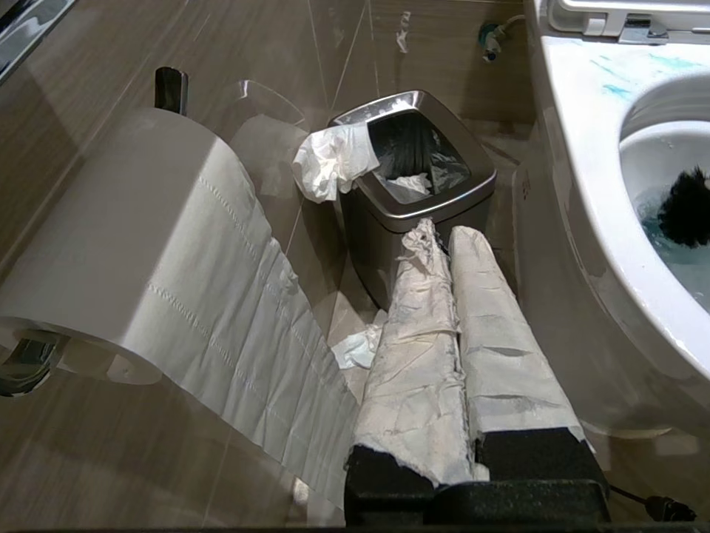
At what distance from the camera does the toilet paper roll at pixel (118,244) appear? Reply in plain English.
The toilet paper roll at pixel (118,244) has a depth from the camera of 18.7 cm.
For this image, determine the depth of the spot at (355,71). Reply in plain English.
Measured from the camera, the spot at (355,71) is 86.3 cm away.
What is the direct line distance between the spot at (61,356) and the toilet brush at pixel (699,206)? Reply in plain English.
The vector from the spot at (61,356) to the toilet brush at pixel (699,206) has a length of 63.2 cm.
